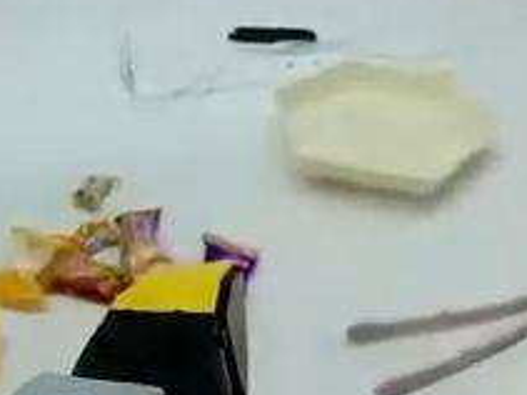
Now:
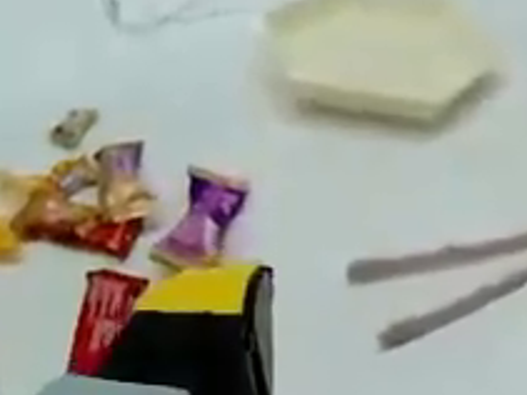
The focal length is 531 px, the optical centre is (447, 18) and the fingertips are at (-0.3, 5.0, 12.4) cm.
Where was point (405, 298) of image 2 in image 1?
[401, 357]
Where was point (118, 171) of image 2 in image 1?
[138, 234]
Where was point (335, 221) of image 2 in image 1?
[338, 287]
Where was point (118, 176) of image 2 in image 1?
[138, 239]
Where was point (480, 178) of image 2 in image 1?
[474, 249]
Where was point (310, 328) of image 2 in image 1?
[312, 381]
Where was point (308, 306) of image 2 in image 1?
[310, 361]
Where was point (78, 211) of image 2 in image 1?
[100, 269]
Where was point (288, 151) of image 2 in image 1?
[296, 221]
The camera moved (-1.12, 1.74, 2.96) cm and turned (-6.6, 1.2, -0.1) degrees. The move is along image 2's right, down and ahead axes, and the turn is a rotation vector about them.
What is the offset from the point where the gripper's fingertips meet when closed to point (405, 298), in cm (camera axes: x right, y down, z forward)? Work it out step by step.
In image 1: (401, 357)
Lens distortion: too large to triangulate
Depth by eye ≈ 26.6 cm
Right of the camera ≈ -2.4 cm
Down from the camera ≈ 15.6 cm
Offset = (right, down, depth) - fingertips = (-2.4, 15.6, 26.6) - (-0.3, 5.0, 12.4) = (-2.1, 10.6, 14.2) cm
Is that point where the fingertips would close? no
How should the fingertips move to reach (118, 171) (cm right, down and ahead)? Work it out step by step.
In image 1: (138, 234)
Lens distortion: too large to triangulate
Depth by eye ≈ 28.0 cm
Right of the camera ≈ -20.9 cm
Down from the camera ≈ 9.7 cm
Offset = (right, down, depth) - fingertips = (-20.9, 9.7, 28.0) - (-0.3, 5.0, 12.4) = (-20.6, 4.7, 15.6) cm
Is that point where the fingertips would close? no
